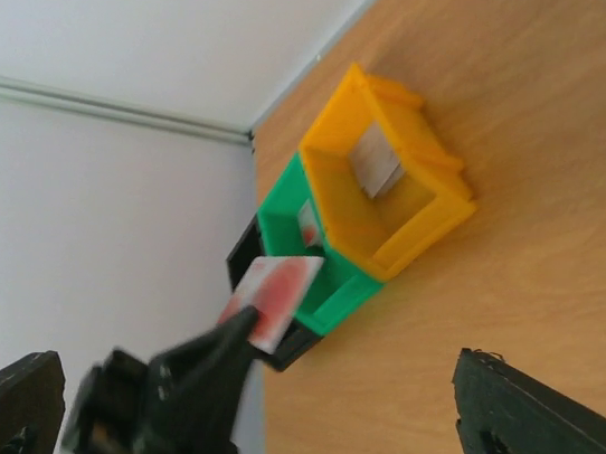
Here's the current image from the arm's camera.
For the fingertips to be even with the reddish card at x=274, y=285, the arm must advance 6 in.
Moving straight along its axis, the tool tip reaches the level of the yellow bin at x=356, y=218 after 13 in.
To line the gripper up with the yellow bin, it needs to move 4 in to the right.
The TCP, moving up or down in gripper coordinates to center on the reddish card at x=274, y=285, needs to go 3 in down.
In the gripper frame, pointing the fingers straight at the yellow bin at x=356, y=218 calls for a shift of 4 in to the right and 5 in down.
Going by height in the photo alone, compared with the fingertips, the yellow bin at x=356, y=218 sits higher.
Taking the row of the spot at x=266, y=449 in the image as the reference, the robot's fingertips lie above it.
